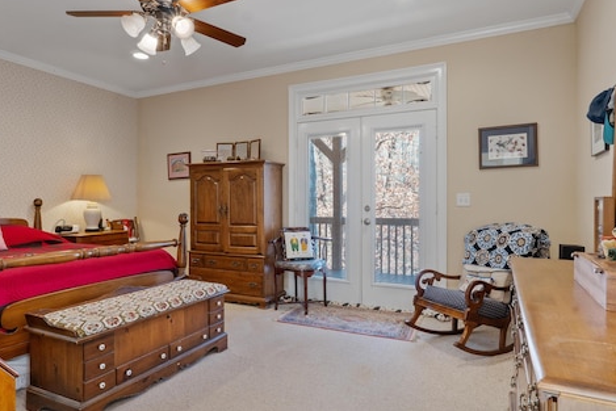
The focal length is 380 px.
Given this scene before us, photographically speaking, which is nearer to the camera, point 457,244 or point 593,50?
point 593,50

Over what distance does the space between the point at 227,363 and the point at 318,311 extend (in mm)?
1443

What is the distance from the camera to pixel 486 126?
145 inches

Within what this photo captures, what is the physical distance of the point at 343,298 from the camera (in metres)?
4.33

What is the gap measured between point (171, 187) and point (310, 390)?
3.84 m

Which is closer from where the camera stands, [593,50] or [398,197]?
[593,50]

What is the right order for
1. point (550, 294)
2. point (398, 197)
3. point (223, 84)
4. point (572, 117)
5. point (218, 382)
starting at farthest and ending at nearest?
1. point (223, 84)
2. point (398, 197)
3. point (572, 117)
4. point (218, 382)
5. point (550, 294)

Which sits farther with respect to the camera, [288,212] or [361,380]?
[288,212]

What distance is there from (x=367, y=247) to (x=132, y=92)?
159 inches

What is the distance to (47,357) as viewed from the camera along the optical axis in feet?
6.88

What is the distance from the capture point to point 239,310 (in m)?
4.09

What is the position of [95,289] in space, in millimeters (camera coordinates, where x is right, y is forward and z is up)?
(-1504, 2669, -592)

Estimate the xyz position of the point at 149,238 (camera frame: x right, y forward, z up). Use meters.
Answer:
(-2.33, 5.56, -0.48)

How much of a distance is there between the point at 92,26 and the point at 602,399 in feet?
13.7

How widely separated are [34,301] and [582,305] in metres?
2.72

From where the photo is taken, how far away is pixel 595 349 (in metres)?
0.82

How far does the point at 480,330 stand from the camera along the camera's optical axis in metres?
3.46

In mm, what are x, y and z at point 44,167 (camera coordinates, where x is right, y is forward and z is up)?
(-3087, 4389, 446)

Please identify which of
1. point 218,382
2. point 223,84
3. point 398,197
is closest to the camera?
point 218,382

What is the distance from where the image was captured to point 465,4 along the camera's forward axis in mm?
3177

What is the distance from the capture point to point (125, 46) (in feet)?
12.8

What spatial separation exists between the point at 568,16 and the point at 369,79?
5.82 feet

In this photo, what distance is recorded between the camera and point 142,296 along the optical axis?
8.46 feet
